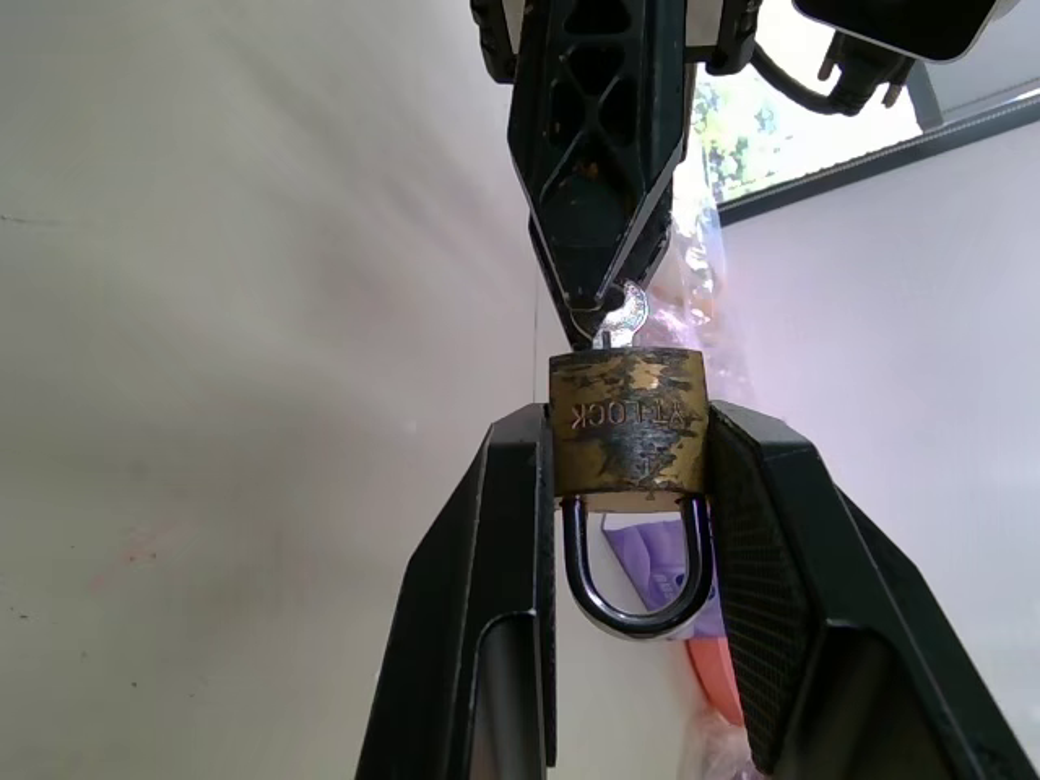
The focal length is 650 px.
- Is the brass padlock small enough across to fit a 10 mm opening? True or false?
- False.
